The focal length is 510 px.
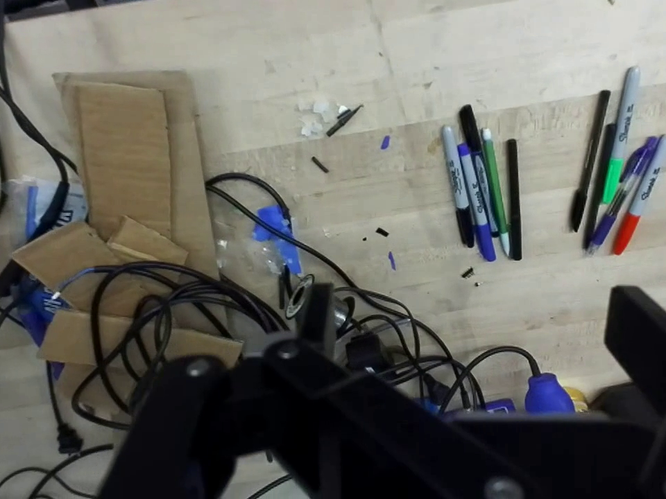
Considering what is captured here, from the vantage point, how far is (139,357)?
1.815 feet

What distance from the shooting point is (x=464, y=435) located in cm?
7.8

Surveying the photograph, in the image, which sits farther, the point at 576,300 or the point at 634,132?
the point at 576,300

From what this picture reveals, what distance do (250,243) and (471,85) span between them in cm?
27.1

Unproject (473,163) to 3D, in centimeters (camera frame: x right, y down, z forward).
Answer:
(13.8, -8.4, 48.9)

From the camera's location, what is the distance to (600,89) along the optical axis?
457 millimetres

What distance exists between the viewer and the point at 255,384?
0.11 meters

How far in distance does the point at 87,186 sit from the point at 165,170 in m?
0.07

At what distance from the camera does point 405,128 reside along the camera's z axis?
18.90 inches

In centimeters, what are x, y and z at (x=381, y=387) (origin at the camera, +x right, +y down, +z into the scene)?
(0.9, 2.6, 9.4)

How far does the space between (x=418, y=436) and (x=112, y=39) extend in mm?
463

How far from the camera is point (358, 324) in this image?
1.898 ft

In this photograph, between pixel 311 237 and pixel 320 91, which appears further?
pixel 311 237

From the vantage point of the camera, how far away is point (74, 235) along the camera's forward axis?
0.48m

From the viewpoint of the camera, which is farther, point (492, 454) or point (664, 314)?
point (664, 314)

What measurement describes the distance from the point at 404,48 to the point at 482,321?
32.4cm

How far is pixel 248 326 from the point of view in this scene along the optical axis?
1.909 feet
